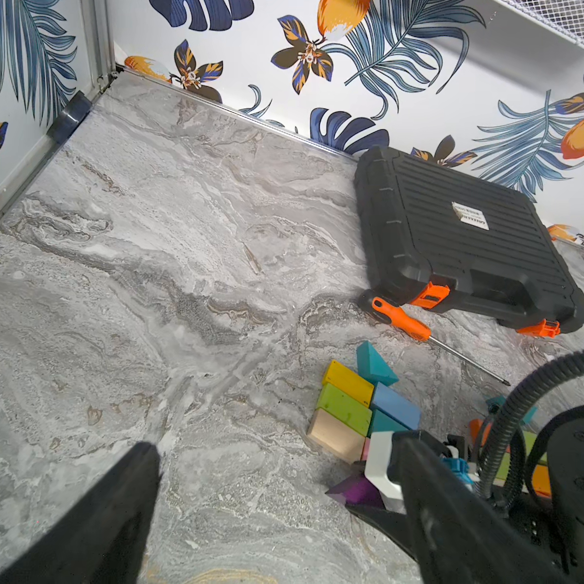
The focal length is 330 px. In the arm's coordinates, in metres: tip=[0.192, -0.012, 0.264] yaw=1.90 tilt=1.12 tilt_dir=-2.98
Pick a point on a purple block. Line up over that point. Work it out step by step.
Purple block: pixel (357, 490)
Where the gripper would land: (189, 505)
Error right in the picture ≈ 0.154 m
Error up in the picture ≈ 0.012 m
Picture right, in the arm's axes = (cos(yaw), sin(yaw)) = (cos(1.90), sin(1.90)) = (-0.323, 0.946)
Picture up, in the arm's axes = (-sin(yaw), cos(yaw)) = (-0.946, -0.323)
Move = error right * picture right + error up * picture up = 0.154 * (-0.323, 0.946) + 0.012 * (-0.946, -0.323) = (-0.061, 0.142) m
New position = tip + move = (0.192, -0.012) + (-0.061, 0.142) = (0.131, 0.130) m
Distance to move = sqrt((-0.061)^2 + 0.142^2) = 0.155 m
Lined up before moving (within 0.02 m)? 0.155 >= 0.02, so no
